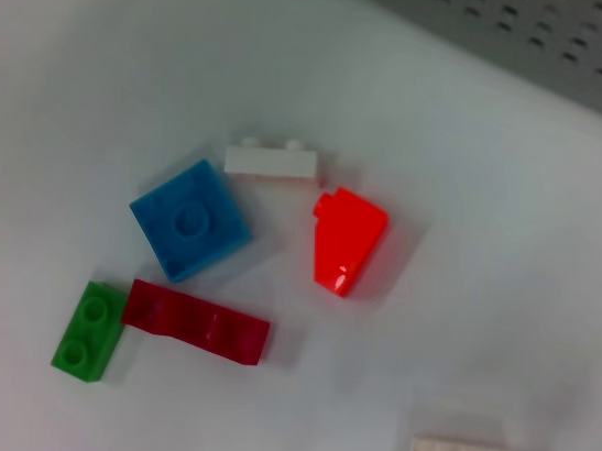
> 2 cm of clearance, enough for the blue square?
No.
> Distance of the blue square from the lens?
23.0 cm.
